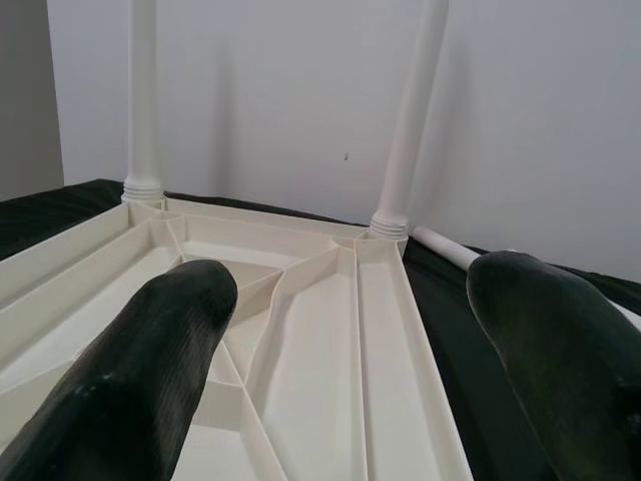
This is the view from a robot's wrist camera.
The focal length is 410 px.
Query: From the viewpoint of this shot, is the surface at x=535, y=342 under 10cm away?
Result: Yes
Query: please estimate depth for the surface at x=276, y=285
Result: Looks like 38.0cm.
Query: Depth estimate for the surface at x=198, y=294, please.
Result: 8.1cm.
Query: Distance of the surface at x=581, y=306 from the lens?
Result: The surface at x=581, y=306 sits about 7.1cm away.
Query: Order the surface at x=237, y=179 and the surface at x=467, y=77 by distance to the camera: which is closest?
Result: The surface at x=467, y=77 is closer to the camera.
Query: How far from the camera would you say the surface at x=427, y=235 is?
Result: 59.3cm from the camera.
